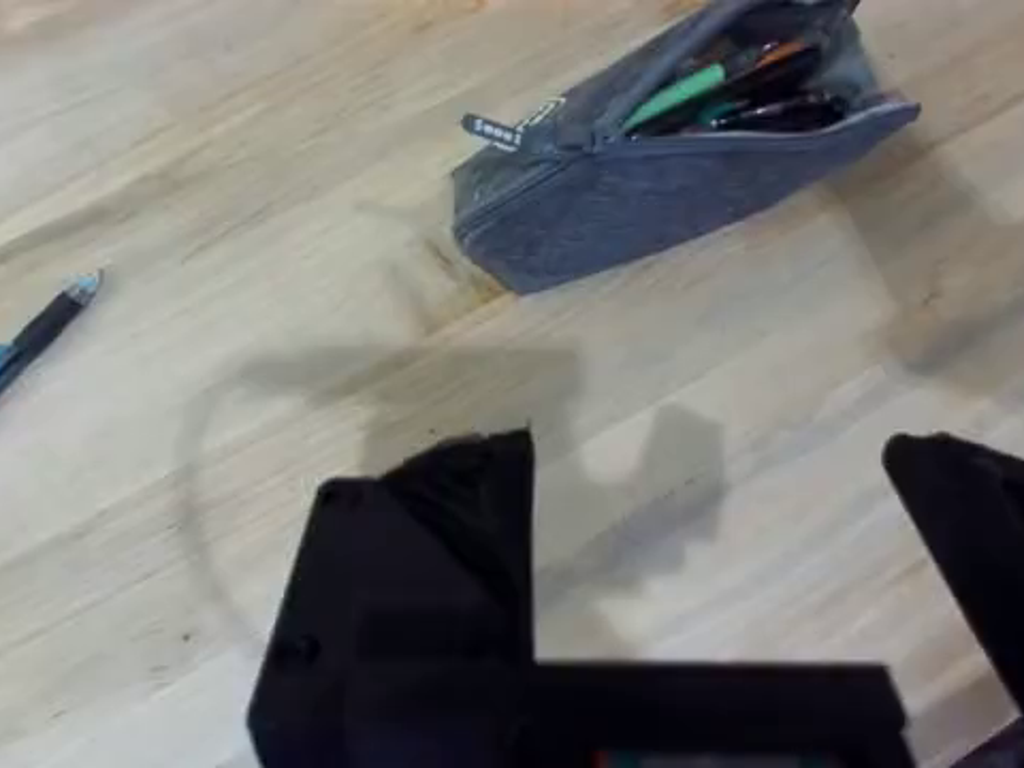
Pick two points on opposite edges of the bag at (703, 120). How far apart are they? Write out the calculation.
Real size ≈ 23.6 cm
Edge pixels: (457, 235), (860, 48)
Size in pixels = √((860 − 457)² + (235 − 48)²) = 444 px
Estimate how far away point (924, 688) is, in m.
0.444
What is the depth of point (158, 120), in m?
0.392
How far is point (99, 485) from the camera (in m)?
0.382
